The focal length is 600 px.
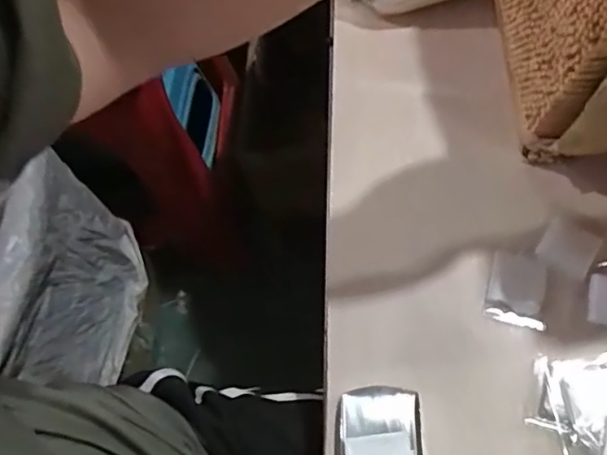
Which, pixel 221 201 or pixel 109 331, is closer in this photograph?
pixel 109 331

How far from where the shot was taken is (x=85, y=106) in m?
0.302

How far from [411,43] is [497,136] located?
0.383 ft

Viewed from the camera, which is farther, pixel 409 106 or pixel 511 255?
pixel 409 106

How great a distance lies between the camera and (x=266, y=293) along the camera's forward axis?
1.087 metres

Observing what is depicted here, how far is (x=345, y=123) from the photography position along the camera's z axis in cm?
51.0

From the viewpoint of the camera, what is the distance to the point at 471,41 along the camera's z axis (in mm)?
525

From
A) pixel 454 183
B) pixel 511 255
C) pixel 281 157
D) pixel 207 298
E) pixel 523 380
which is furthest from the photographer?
pixel 207 298

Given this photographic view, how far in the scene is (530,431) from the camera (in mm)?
380

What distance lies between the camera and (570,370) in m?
0.389

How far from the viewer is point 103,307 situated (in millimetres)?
872

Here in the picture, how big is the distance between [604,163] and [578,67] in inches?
4.89

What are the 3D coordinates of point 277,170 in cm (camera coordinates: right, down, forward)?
(-3.4, -8.0, 89.3)

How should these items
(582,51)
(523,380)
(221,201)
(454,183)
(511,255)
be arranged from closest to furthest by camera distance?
(582,51), (523,380), (511,255), (454,183), (221,201)

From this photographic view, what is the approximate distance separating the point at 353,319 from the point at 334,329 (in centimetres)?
1.5

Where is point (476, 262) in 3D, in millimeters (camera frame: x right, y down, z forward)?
(128, 26, 435)

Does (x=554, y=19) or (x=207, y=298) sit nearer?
(x=554, y=19)

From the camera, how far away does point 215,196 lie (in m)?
0.992

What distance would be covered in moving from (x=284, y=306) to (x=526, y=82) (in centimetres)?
73.1

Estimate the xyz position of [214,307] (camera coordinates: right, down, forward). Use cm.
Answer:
(-15.8, 14.8, 110.9)

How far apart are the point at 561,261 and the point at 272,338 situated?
2.483 feet

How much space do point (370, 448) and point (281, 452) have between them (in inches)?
3.37

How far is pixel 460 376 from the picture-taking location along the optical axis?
0.402 m
